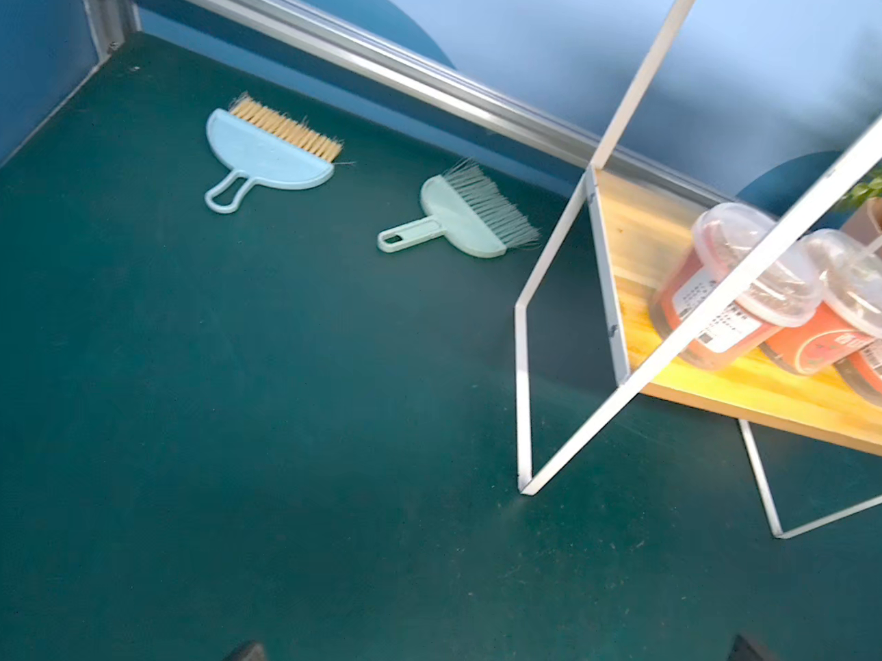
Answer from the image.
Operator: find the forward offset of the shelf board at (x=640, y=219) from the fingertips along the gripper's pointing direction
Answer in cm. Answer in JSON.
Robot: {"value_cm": 29.1}
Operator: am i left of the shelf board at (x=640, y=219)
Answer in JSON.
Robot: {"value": true}
